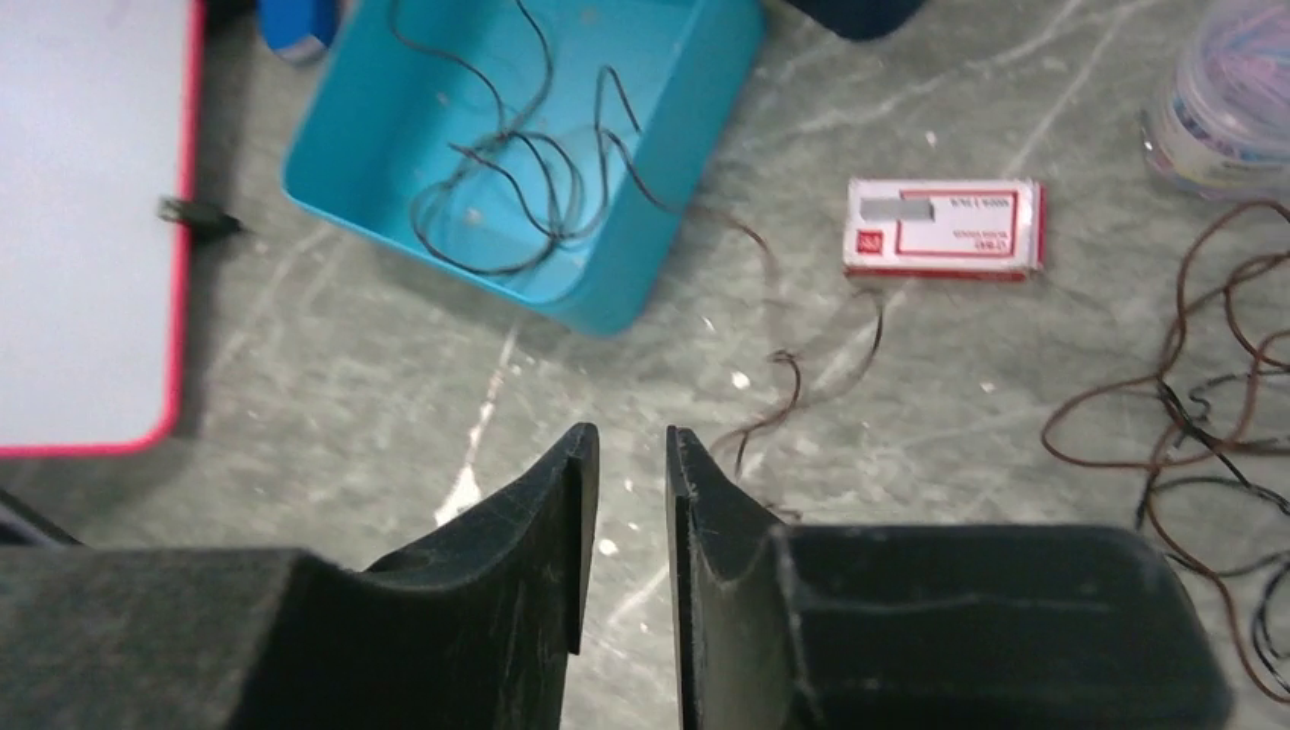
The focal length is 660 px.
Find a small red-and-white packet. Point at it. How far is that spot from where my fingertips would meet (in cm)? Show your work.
Where the fingertips would meet: pixel (631, 445), depth ≈ 14.9 cm
Small red-and-white packet: pixel (942, 228), depth ≈ 25.6 cm
Forward = object depth - fingertip depth = 25.6 - 14.9 = 10.7 cm
Right of the fingertips ≈ 11.7 cm
Down from the fingertips ≈ -7.1 cm
Total distance = √(forward² + right² + down²) = √(10.7² + 11.7² + (-7.1)²) = 17.4 cm
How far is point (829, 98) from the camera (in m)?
0.297
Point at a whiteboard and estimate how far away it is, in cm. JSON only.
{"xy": [101, 60], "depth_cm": 38.4}
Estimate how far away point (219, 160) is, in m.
0.425
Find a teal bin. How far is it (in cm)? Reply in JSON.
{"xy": [405, 105], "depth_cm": 36.3}
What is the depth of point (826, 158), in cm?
29.3
